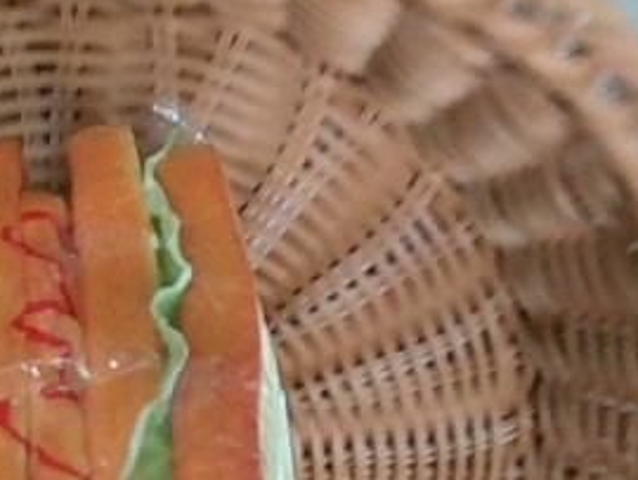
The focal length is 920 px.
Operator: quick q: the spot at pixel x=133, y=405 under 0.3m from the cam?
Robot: Yep.
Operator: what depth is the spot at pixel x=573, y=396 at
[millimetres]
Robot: 213mm.
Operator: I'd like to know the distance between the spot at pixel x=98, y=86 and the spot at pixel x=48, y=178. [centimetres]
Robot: 2cm.
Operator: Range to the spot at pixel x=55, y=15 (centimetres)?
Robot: 19cm.
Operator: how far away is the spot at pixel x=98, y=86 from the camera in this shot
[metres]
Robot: 0.19m.
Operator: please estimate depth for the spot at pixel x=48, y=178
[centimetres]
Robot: 19cm.
